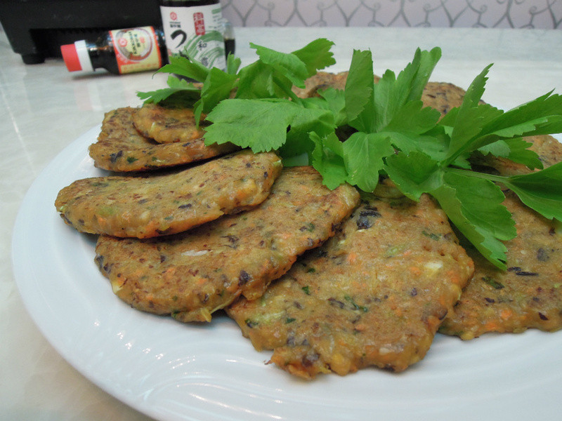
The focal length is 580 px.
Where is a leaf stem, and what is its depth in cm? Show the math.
Location: (477, 175)
Edge pixels: (446, 169), (506, 179)
Apparent span = √((506 − 446)² + (179 − 169)²) = 61 px
Physical span ≈ 2.7 cm
Depth = focal length × physical span / apparent span = 580 × 2.7 / 61 = 25.7 cm
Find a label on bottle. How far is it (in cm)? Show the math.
Location: (136, 49)
Edge pixels: (109, 34), (161, 64)
Apparent span = √((161 − 109)² + (64 − 34)²) = 60 px
Physical span ≈ 5.5 cm
Depth = focal length × physical span / apparent span = 580 × 5.5 / 60 = 53.2 cm
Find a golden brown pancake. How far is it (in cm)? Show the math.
Location: (226, 251)
Edge pixels: (116, 293), (357, 196)
Apparent span = √((357 − 116)² + (293 − 196)²) = 260 px
Physical span ≈ 10.3 cm
Depth = focal length × physical span / apparent span = 580 × 10.3 / 260 = 23.0 cm
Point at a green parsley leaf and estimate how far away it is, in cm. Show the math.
Location: (265, 124)
Edge pixels: (207, 127), (332, 125)
Apparent span = √((332 − 207)² + (127 − 125)²) = 125 px
Physical span ≈ 5.7 cm
Depth = focal length × physical span / apparent span = 580 × 5.7 / 125 = 26.4 cm
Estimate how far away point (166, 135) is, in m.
0.284
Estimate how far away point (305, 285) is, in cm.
22.5
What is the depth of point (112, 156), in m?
0.274
